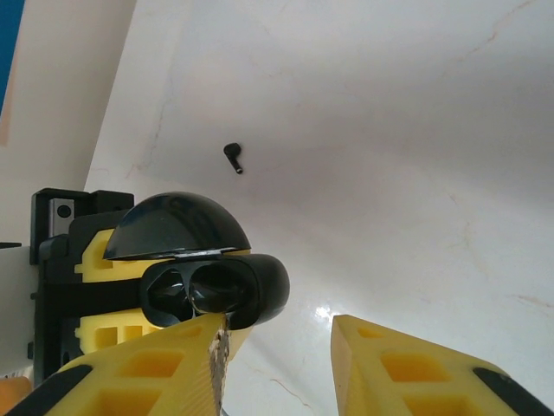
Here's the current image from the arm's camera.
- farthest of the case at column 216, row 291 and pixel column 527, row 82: Pixel column 527, row 82.
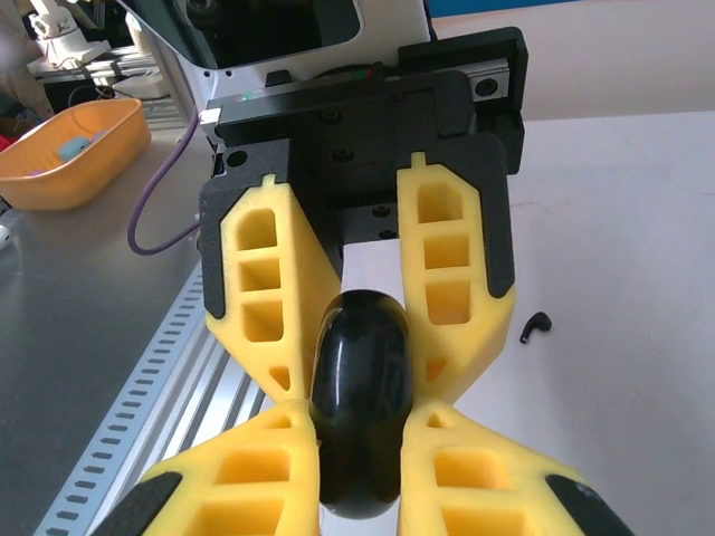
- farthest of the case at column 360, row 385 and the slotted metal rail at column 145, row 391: The slotted metal rail.
